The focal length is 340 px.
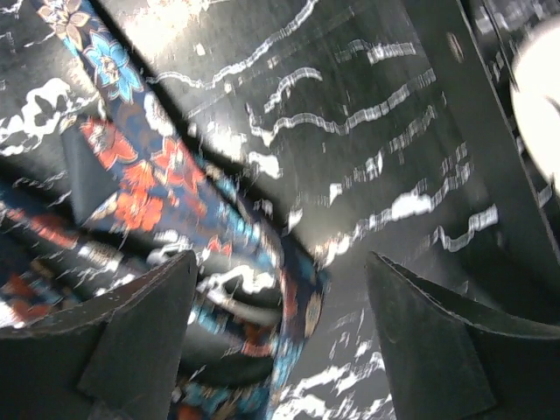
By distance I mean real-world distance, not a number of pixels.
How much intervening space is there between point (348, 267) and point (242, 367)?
0.127m

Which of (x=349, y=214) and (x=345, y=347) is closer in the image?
(x=349, y=214)

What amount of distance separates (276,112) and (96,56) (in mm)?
112

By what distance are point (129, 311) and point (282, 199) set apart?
0.159m

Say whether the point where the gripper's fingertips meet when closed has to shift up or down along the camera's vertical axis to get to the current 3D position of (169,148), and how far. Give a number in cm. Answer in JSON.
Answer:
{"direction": "up", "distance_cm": 5.9}

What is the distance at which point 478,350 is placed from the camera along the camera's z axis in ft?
0.211

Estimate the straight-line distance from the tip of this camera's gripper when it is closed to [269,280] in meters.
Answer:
0.114

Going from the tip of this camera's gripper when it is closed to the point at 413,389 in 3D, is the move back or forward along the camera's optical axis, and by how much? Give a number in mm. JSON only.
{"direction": "back", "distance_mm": 53}

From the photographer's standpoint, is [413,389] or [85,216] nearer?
[413,389]

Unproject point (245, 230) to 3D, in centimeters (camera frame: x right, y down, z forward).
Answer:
(-2.5, 1.1, 22.8)

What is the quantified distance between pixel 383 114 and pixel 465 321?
16.8 cm

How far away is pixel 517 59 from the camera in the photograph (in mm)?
176

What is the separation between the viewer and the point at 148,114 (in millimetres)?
207

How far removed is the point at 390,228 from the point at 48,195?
9.61 inches

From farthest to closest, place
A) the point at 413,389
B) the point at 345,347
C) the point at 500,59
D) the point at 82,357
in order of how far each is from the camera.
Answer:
the point at 345,347
the point at 500,59
the point at 413,389
the point at 82,357

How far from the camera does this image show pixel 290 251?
23.9cm

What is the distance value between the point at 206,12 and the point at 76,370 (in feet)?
0.658

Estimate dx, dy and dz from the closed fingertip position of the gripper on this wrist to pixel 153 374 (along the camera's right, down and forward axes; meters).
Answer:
(-0.037, 0.029, -0.047)

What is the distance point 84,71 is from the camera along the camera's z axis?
212mm

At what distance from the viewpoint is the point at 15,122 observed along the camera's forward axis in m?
0.225

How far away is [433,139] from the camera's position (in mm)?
220

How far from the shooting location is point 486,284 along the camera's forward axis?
226mm

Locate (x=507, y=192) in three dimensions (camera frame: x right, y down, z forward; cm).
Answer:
(12.6, -1.2, 19.0)

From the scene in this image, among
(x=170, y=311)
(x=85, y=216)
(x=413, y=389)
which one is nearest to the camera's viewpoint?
(x=413, y=389)

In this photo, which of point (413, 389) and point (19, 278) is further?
point (19, 278)

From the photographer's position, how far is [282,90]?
0.213 meters

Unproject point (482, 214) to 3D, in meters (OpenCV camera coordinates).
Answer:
(0.138, 0.001, 0.236)
